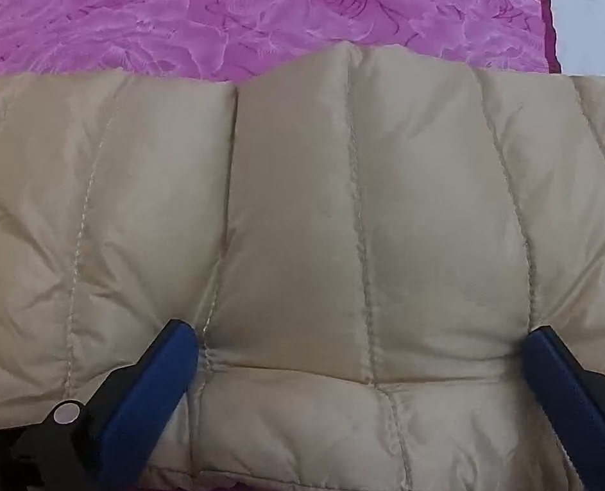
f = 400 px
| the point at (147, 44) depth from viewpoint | 165 millimeters. |
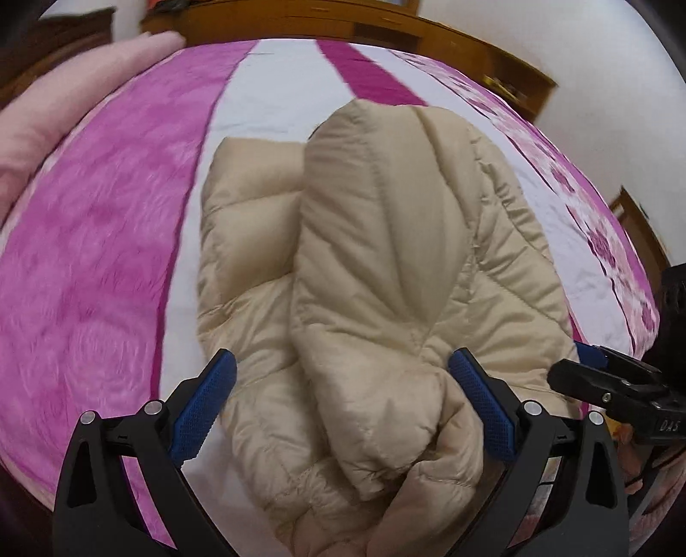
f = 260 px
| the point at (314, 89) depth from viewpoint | 457 millimeters. |
